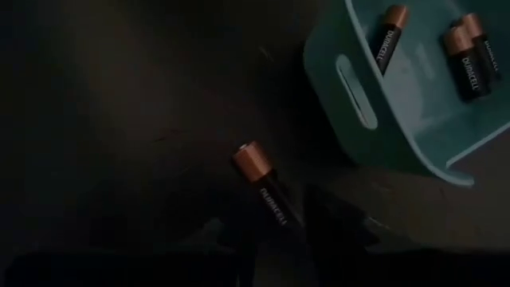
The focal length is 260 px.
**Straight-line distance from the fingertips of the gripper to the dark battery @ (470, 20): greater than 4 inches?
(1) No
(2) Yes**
2

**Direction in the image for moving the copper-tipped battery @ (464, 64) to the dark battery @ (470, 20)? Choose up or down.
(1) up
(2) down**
1

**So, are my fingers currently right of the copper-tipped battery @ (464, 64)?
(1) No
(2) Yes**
1

